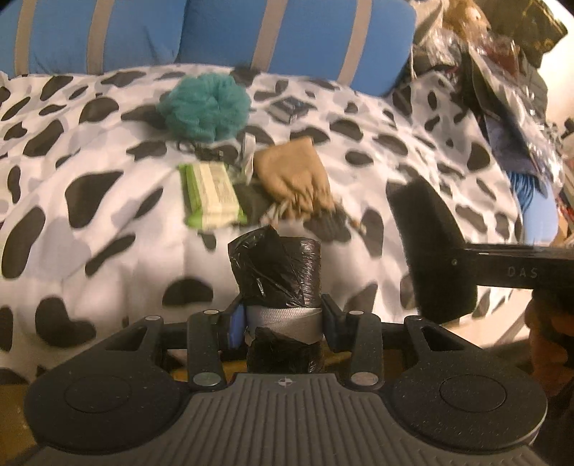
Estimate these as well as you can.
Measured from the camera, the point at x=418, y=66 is fifty-seven centimetres away.
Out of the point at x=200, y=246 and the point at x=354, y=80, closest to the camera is the point at x=200, y=246.
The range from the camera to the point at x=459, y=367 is six centimetres.
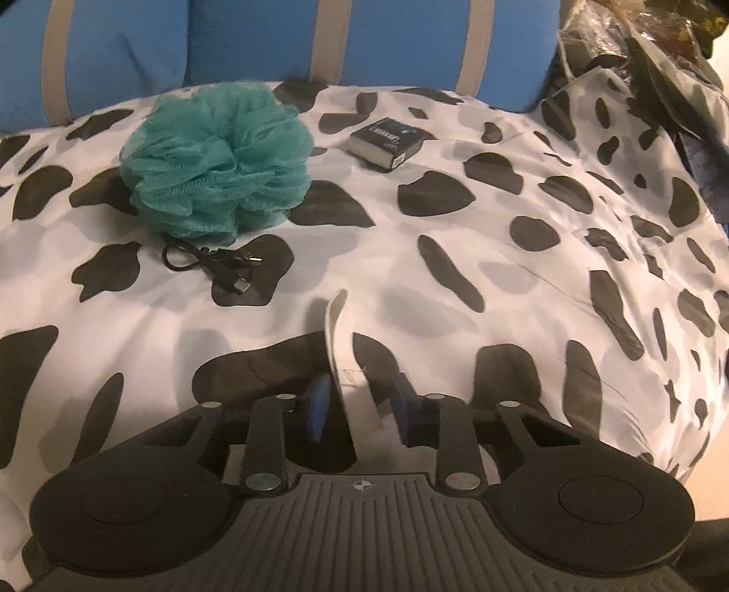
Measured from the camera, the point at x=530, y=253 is twenty-five centimetres away.
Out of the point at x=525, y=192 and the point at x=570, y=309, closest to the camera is the point at x=570, y=309.
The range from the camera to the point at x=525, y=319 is twenty-two centimetres.
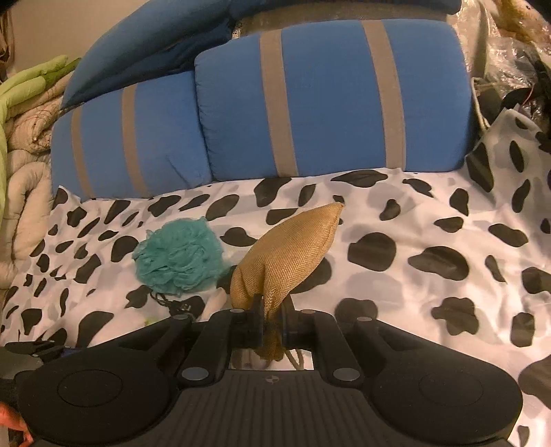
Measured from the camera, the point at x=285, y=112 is forty-six centimetres away.
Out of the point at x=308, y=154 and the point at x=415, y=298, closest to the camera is the point at x=415, y=298.
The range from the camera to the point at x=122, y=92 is fifty-one centimetres.
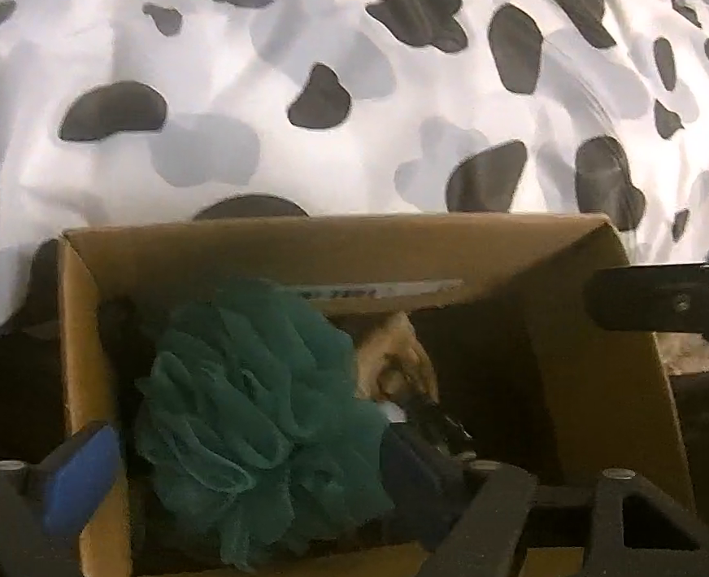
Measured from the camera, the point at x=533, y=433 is thirty-five centimetres away.
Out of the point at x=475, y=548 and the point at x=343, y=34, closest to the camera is the point at x=475, y=548.
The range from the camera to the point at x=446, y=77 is thirty-two centimetres.
